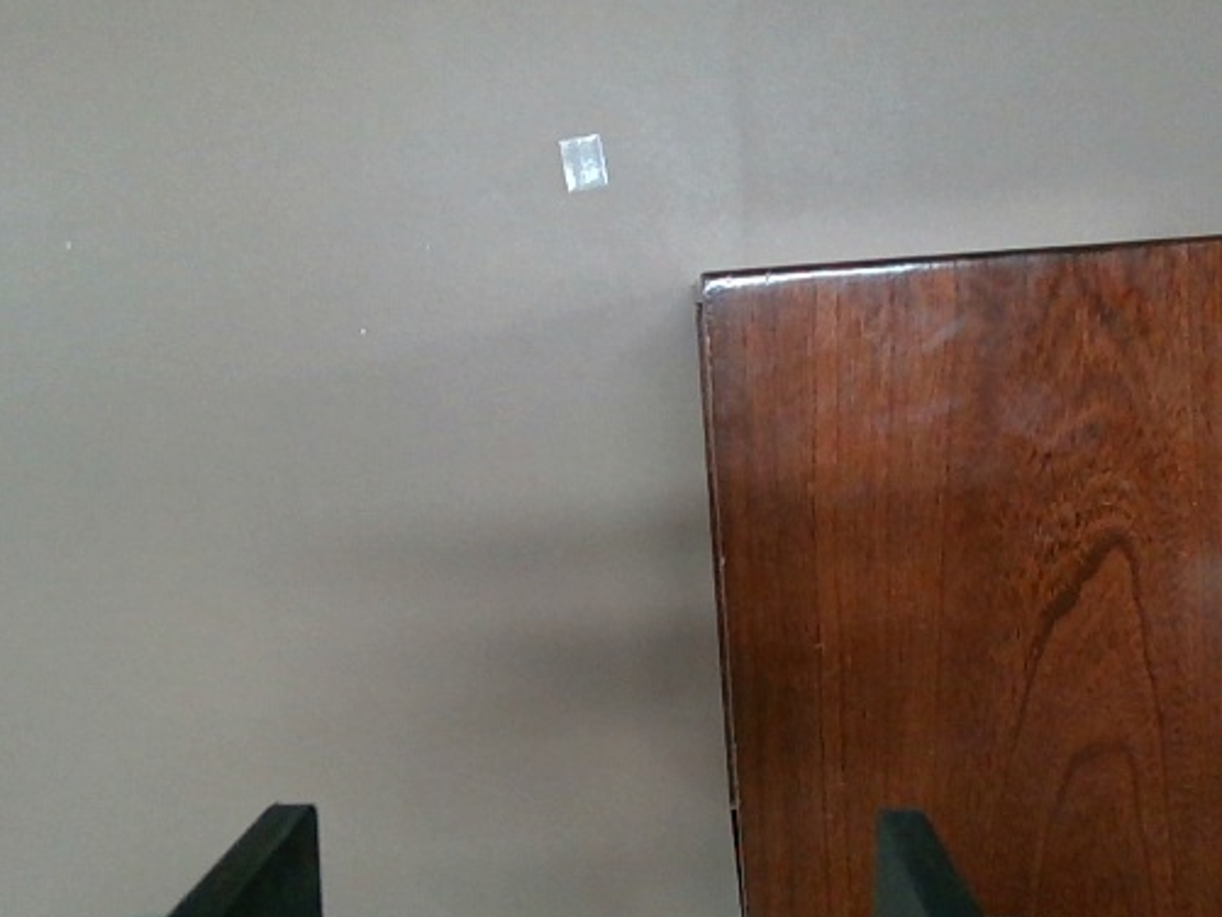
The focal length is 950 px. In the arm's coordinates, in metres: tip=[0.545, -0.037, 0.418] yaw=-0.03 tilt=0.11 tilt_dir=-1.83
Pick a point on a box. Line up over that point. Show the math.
Box: at (1042, 608)
Spot straight below the gripper: (659, 440)
Gap right in the picture ≈ 0.158 m
Gap up in the picture ≈ -0.036 m
Picture right, in the arm's axes = (cos(yaw), sin(yaw)) = (cos(-0.03), sin(-0.03)) = (1.000, -0.030)
Picture up, in the arm's axes = (-sin(yaw), cos(yaw)) = (0.030, 1.000)
Move = gap right × picture right + gap up × picture up = 0.158 × (1.000, -0.030) + (-0.036) × (0.030, 1.000) = (0.157, -0.041) m
Goal = tip + move = (0.545, -0.037) + (0.157, -0.041) = (0.702, -0.078) m
Length of the move = √(0.157² + (-0.041)²) = 0.162 m
Already lined up (within 0.02 m)? 0.162 ≥ 0.02, so no
